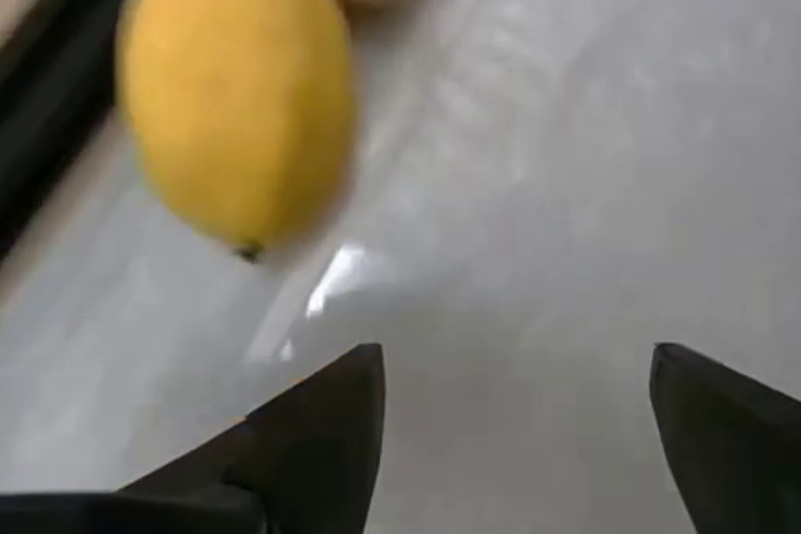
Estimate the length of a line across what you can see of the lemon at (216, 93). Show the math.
True size ~ 4.8 cm
Endpoints: (116, 102), (353, 83)
Size in the image = sqrt((353 - 116)**2 + (102 - 83)**2) = 238 px
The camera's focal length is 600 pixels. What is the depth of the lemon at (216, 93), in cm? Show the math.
Depth = focal length * true size / size in the image = 600 * 4.8 / 238 = 12.1 cm
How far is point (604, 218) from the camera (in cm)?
17.4
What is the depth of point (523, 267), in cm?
16.9
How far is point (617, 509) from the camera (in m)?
0.167
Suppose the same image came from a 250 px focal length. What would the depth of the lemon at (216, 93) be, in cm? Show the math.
Depth = focal length * true size / size in the image = 250 * 4.8 / 238 = 5.0 cm
